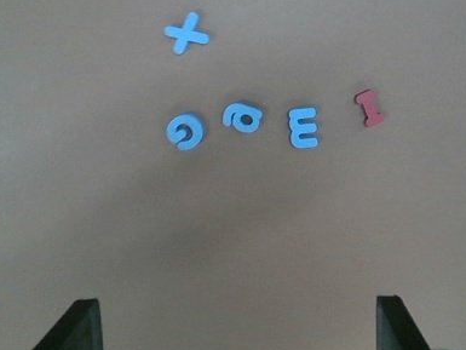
If the jaws kept going straight ahead, would they pass within 20 mm of the blue letter seen at (300, 137)? Answer: no
How far is the blue letter seen at (300, 137) from me, looking through this camera? Tell me briefly. Answer: 428 mm.
